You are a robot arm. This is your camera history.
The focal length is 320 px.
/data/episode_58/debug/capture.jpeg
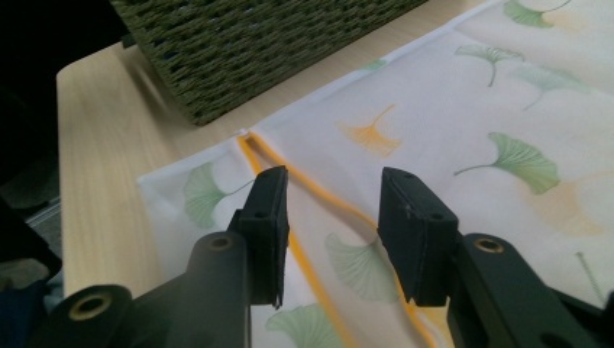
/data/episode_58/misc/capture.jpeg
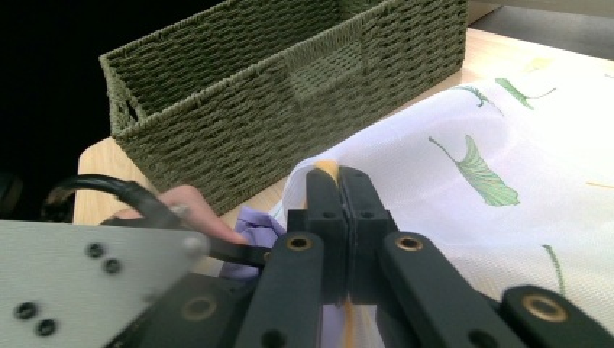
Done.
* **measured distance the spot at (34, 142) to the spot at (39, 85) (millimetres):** 165
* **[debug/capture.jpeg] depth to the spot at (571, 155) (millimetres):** 202
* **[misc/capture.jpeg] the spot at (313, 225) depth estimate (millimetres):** 79
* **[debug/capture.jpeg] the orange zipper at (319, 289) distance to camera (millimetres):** 178
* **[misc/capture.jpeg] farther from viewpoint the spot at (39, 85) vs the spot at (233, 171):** spot at (39, 85)
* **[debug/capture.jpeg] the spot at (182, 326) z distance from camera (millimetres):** 49
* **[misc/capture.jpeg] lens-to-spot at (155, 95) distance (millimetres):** 467
